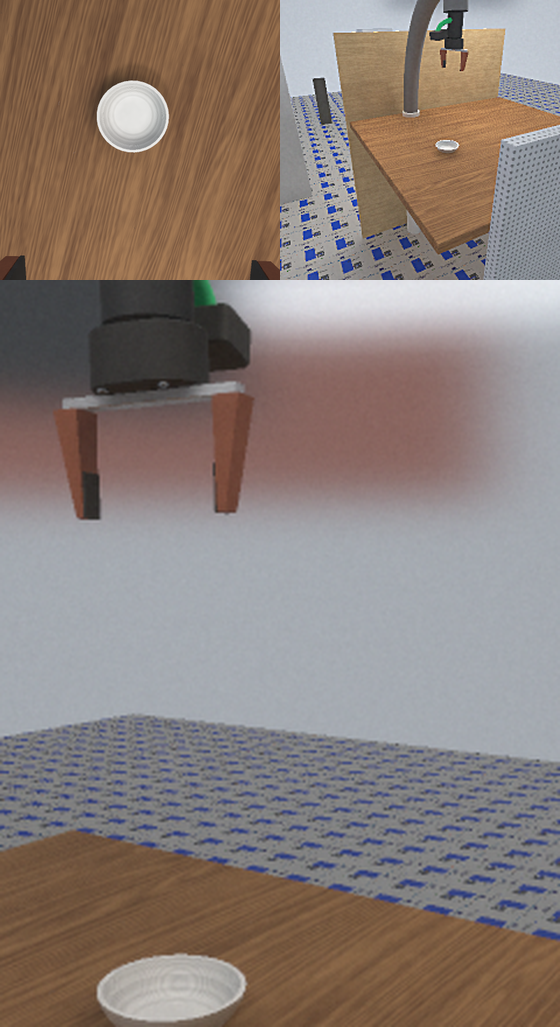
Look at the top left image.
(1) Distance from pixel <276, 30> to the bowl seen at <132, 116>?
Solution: Around 19.9 cm
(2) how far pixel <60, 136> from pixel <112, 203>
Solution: Around 10.9 cm
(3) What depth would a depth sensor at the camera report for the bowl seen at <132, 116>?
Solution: Around 37.6 cm
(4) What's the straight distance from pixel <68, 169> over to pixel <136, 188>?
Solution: Around 9.0 cm
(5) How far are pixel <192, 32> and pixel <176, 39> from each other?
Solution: Around 2.0 cm
